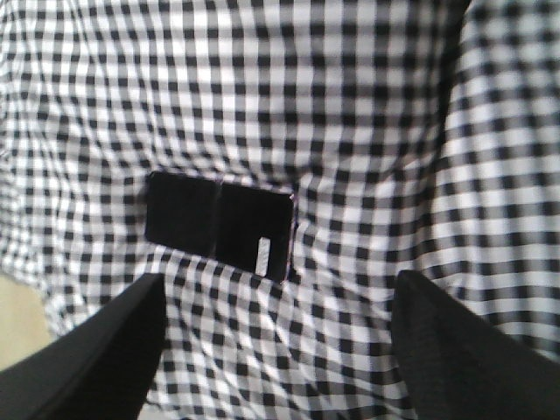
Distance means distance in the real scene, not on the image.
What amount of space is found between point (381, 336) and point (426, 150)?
14.2 centimetres

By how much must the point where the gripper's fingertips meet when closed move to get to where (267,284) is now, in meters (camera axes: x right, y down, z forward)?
(-0.014, 0.046, 0.252)

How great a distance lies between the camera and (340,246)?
13.01 inches

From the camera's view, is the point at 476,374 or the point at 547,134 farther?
the point at 547,134

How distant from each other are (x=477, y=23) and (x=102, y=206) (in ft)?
1.185

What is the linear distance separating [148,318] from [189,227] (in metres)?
0.327

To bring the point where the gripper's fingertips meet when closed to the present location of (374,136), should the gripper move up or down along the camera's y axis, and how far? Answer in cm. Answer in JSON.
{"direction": "up", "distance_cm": 7.1}

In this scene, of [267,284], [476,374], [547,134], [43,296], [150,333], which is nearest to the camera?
[476,374]

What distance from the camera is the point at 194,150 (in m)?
0.381

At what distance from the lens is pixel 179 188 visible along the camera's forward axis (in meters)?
0.418

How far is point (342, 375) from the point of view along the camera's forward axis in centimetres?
34.2

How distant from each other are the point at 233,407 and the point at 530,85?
1.171ft

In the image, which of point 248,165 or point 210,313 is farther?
point 210,313

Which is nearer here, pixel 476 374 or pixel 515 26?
pixel 476 374

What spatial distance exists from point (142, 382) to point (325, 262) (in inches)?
9.94

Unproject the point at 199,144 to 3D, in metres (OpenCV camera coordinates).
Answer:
(-0.072, -0.045, 0.374)

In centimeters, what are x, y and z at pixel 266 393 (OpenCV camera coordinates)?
(-1.4, 16.9, 37.4)

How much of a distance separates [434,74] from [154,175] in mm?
276

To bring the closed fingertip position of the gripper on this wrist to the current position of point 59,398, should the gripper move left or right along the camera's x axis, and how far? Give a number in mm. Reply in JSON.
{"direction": "left", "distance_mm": 31}

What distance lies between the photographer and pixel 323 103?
30.6 cm

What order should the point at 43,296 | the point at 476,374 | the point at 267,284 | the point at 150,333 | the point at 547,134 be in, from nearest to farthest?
the point at 476,374 → the point at 150,333 → the point at 547,134 → the point at 267,284 → the point at 43,296

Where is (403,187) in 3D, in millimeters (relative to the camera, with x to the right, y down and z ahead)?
(85, -6, 307)

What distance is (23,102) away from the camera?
1.491ft

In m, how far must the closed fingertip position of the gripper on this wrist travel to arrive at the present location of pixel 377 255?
0.212

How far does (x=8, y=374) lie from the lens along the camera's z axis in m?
0.068

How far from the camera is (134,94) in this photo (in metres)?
0.392

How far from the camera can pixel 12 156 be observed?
18.91 inches
